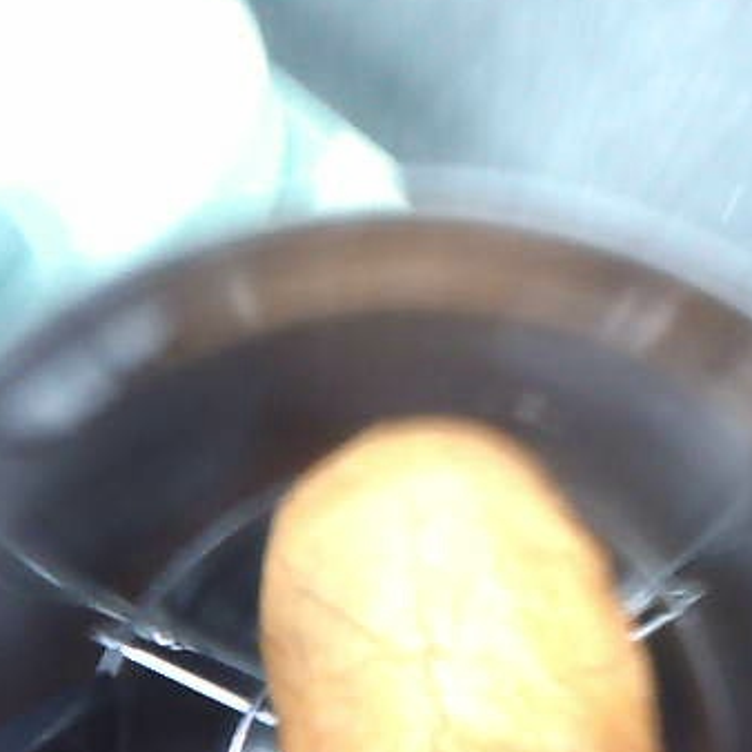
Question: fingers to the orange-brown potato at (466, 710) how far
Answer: 2 millimetres.

